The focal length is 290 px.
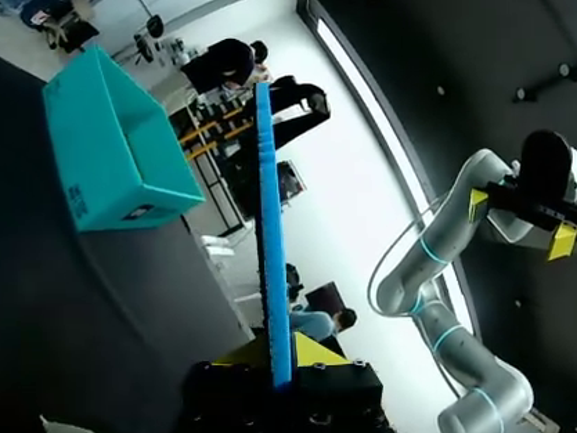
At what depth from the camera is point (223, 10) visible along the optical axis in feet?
8.84

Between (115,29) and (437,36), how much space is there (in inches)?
129.69

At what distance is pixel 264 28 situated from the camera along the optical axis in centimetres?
330.7

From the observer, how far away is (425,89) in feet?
9.43

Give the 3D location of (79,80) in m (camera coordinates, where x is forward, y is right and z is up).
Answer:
(0.362, -0.352, 0.233)

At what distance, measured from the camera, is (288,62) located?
3.30m

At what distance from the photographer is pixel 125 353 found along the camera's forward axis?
1.115 ft

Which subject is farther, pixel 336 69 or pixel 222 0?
pixel 336 69

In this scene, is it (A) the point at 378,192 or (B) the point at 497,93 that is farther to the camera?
(A) the point at 378,192

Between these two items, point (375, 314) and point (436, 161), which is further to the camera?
point (375, 314)

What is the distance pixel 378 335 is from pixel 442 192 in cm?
185.8

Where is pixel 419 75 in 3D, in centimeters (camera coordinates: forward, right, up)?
(285.0, 151.8, 163.3)

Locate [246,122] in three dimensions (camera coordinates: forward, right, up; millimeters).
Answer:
(2642, -389, 889)

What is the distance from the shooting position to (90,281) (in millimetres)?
347

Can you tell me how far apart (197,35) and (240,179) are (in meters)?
1.92

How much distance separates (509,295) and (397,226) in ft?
6.11

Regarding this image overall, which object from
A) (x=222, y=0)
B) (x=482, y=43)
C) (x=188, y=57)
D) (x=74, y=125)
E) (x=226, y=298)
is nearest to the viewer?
(x=74, y=125)

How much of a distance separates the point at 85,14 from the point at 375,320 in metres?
4.44

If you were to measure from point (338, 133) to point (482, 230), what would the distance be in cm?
202.8

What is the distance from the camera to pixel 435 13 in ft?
6.84

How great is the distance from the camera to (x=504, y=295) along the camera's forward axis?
2.90 m

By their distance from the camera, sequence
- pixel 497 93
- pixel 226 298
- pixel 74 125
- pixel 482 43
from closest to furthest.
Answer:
1. pixel 74 125
2. pixel 226 298
3. pixel 482 43
4. pixel 497 93

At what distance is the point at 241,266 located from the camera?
125.47 inches
